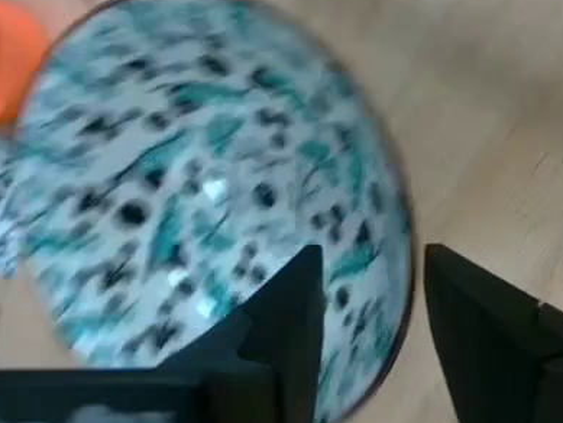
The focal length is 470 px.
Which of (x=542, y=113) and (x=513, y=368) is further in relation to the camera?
(x=542, y=113)

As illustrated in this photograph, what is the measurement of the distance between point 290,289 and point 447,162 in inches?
3.18

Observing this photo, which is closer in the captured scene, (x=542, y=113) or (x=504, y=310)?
(x=504, y=310)

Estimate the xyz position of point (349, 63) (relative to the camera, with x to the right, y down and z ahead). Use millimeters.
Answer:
(22, -48, 148)

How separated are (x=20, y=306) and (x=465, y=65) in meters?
0.24

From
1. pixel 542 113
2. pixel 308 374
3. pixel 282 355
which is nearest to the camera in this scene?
pixel 282 355

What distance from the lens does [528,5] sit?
0.12m

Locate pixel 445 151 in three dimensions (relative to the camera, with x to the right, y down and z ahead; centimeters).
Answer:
(5.0, -1.8, 14.0)

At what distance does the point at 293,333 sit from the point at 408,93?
9.8 centimetres

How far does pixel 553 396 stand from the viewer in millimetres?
55

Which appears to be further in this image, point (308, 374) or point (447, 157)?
point (447, 157)

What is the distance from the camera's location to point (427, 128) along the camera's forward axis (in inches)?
5.54

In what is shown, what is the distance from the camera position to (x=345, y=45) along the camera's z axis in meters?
0.15

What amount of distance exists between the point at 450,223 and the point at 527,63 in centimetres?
5.2

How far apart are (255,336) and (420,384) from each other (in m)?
0.12

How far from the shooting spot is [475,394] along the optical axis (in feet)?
0.26

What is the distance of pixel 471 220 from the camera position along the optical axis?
141mm

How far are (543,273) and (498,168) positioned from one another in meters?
0.03

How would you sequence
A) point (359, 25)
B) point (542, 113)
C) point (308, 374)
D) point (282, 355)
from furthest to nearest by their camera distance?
point (359, 25)
point (542, 113)
point (308, 374)
point (282, 355)

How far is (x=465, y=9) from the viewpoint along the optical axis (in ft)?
0.42

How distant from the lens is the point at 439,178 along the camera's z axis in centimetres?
14.2

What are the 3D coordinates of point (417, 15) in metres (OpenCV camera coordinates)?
(0.041, -0.059, 0.135)

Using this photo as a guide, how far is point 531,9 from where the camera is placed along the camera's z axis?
0.12 m
